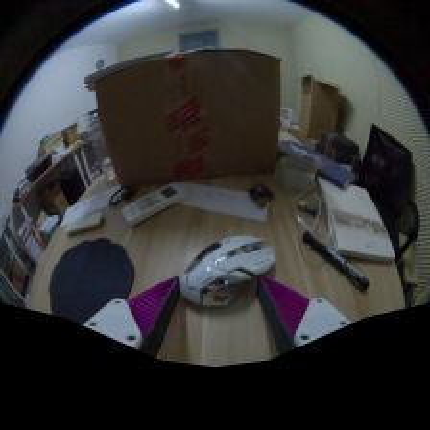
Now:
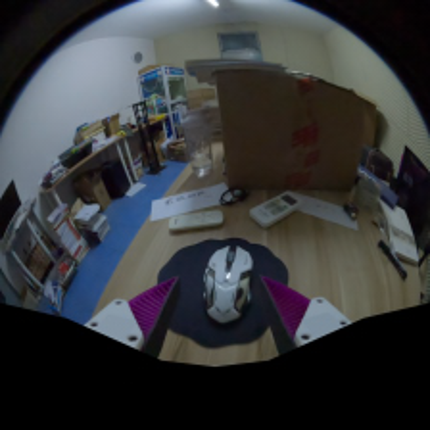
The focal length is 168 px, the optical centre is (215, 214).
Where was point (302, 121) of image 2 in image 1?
[176, 101]
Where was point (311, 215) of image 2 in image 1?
[194, 207]
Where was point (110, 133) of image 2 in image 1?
[69, 143]
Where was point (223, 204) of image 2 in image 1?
[111, 205]
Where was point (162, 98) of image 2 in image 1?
hidden
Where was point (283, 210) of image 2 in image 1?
[154, 204]
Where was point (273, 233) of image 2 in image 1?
[138, 231]
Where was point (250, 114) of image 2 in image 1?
[122, 110]
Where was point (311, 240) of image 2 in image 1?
[179, 238]
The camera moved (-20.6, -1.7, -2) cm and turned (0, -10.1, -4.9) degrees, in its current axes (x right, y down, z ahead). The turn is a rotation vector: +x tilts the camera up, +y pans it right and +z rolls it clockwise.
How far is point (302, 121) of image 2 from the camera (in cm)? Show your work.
Match in image 1: (176, 101)
Lens distortion: too large to triangulate
Estimated depth ≈ 30.1 cm
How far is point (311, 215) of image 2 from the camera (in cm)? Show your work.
Match in image 1: (194, 207)
Lens distortion: too large to triangulate
Estimated depth ≈ 34.5 cm
